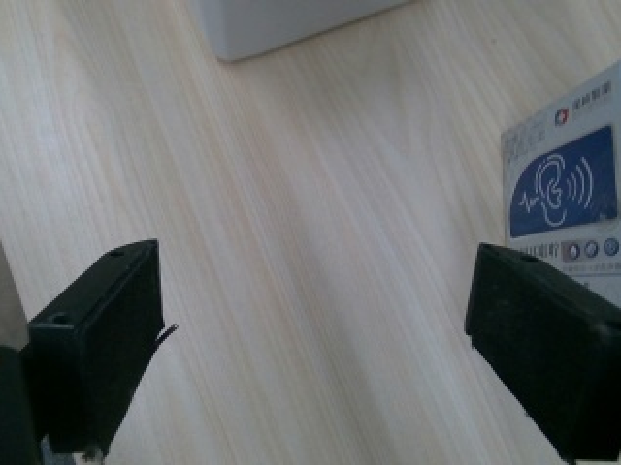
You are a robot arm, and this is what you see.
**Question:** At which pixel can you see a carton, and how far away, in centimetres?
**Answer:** (600,185), 19.4 centimeters

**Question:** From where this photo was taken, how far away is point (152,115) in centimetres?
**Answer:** 23.9 centimeters or so.

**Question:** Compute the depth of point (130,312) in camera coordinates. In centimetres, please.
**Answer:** Estimated at 7.9 centimeters.

